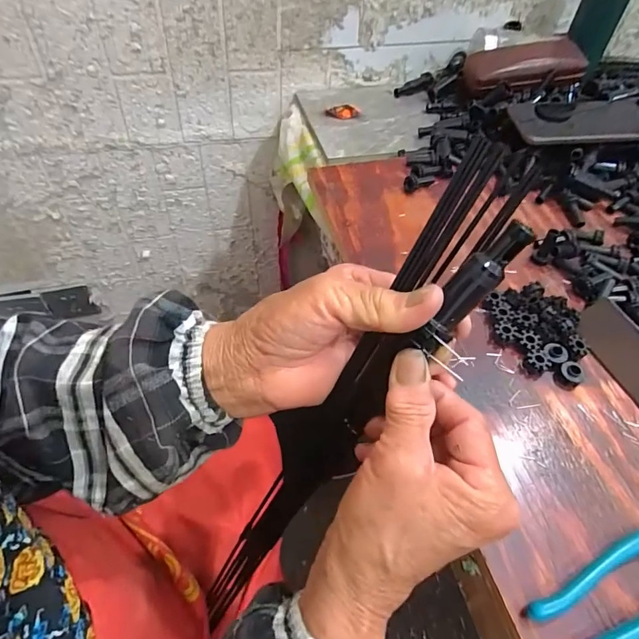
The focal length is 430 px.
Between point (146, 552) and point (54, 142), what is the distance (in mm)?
595

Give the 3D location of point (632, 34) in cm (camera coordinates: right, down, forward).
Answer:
(55.3, -50.2, 76.5)

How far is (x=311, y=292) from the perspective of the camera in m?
0.215

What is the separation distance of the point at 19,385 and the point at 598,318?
0.422m

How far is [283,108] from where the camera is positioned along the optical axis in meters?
0.701

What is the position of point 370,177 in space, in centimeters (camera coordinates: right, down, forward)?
(6.1, -17.2, 52.5)

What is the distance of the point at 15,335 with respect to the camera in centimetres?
25.0

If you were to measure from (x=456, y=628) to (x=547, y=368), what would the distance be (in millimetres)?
801

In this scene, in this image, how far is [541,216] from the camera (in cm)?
49.1

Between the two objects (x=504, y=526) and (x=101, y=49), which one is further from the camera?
(x=101, y=49)

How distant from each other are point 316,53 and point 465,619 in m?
1.089

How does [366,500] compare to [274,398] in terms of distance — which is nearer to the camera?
[366,500]

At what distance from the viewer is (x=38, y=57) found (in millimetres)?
567

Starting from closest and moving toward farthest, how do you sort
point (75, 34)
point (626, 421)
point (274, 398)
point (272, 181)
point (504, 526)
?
1. point (504, 526)
2. point (274, 398)
3. point (626, 421)
4. point (75, 34)
5. point (272, 181)

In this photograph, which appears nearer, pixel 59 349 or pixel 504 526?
pixel 504 526

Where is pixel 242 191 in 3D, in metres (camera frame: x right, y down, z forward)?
(-0.144, -0.237, 0.805)

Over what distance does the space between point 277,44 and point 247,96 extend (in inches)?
3.38

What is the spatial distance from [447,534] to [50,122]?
0.732m

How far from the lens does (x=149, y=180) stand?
0.736m

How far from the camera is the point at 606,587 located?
0.259 metres

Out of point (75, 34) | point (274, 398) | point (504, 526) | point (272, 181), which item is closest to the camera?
point (504, 526)

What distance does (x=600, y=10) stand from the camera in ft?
2.003

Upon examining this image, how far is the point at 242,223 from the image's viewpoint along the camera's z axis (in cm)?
86.3
